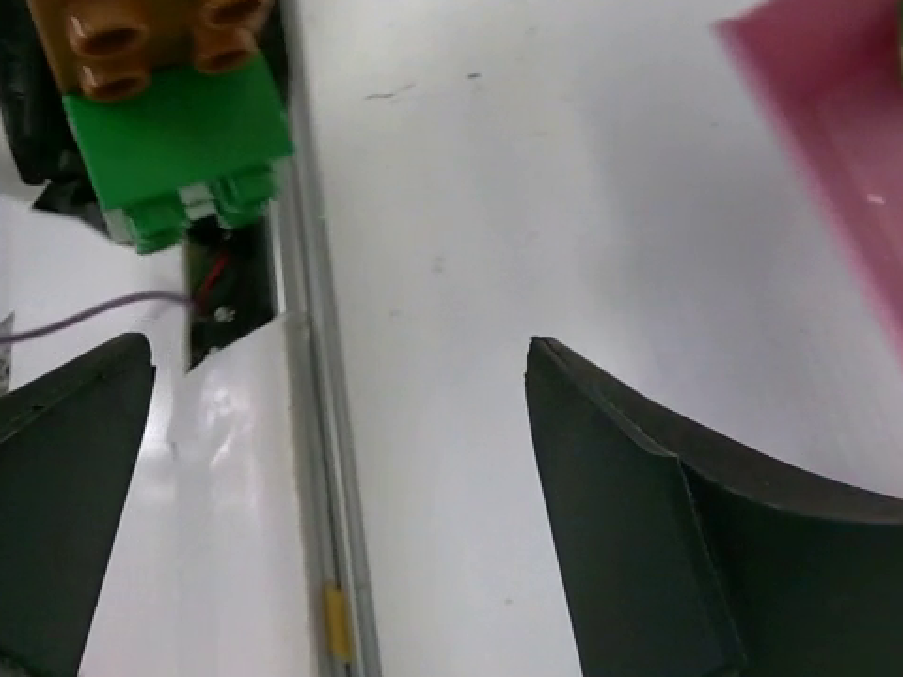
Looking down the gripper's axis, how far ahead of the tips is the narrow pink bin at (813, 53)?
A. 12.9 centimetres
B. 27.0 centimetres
A
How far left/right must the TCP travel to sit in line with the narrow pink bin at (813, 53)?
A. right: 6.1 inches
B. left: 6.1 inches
A
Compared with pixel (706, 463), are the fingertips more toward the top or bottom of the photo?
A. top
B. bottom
A
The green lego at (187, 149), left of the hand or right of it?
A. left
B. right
A
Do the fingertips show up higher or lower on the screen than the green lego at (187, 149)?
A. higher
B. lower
B
